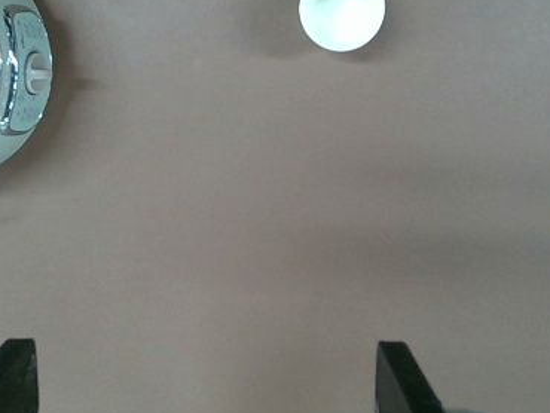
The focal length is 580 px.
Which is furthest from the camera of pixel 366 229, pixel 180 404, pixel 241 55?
pixel 180 404

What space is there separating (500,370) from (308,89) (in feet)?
1.27

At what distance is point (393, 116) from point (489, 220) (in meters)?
0.16

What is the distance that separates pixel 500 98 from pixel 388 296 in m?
0.25

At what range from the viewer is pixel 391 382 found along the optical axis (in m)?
0.14

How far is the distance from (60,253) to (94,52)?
0.23m

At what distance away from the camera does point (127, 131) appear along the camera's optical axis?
617 mm

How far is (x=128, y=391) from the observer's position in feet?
2.26

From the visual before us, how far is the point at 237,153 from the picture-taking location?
625mm

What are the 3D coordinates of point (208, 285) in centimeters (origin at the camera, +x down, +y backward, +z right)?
(8.9, -65.9, -7.6)

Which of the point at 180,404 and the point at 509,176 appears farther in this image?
the point at 180,404

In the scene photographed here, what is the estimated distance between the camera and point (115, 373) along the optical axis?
26.87 inches

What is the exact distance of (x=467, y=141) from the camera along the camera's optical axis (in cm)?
62.6

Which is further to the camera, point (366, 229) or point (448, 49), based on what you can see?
point (366, 229)

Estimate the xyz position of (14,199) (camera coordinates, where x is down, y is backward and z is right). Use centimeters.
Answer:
(-0.8, -63.3, -29.4)

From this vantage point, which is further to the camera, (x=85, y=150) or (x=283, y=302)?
(x=283, y=302)

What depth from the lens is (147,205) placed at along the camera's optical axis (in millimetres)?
637

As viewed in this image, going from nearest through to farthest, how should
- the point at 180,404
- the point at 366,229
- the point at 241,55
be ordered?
the point at 241,55 < the point at 366,229 < the point at 180,404

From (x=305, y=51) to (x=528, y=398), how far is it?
471 mm

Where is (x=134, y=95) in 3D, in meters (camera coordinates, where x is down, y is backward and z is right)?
(-0.120, -0.608, -0.152)

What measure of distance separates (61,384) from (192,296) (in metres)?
0.19

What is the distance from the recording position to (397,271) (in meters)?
0.66

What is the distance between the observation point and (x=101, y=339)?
2.206 feet
